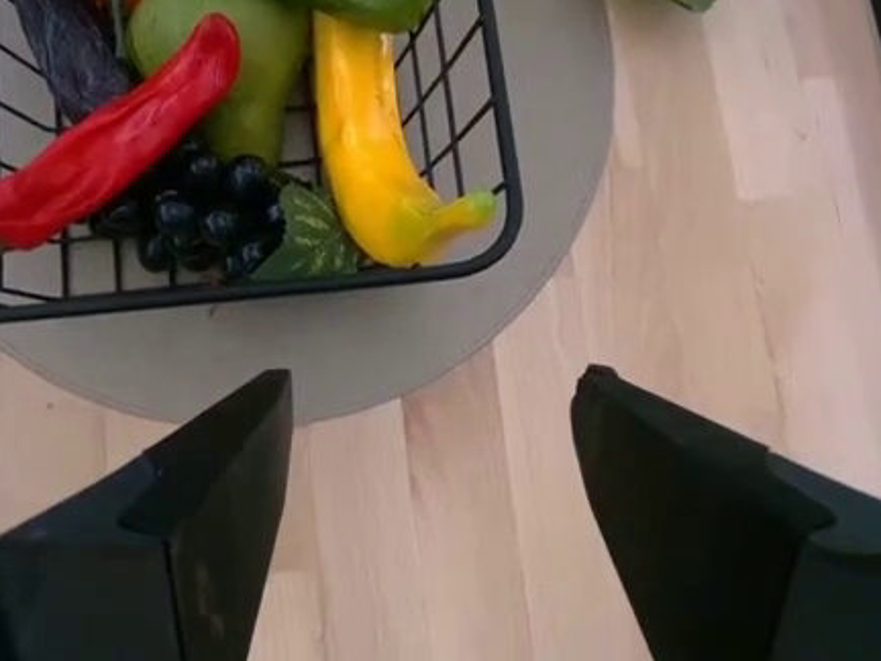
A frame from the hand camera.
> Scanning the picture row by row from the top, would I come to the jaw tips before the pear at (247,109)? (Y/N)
N
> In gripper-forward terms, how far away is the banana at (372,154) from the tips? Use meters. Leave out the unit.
0.153
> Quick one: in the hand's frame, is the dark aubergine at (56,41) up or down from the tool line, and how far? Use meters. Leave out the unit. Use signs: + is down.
-0.058
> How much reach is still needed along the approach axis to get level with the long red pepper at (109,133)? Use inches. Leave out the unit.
6.4
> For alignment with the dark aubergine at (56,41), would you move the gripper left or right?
left
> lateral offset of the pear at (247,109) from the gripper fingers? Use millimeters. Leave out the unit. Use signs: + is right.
-65
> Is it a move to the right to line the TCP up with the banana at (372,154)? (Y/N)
N
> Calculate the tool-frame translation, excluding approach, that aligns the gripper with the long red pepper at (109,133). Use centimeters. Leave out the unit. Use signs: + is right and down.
[-11.2, -2.5]
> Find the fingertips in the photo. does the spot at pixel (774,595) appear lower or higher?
lower
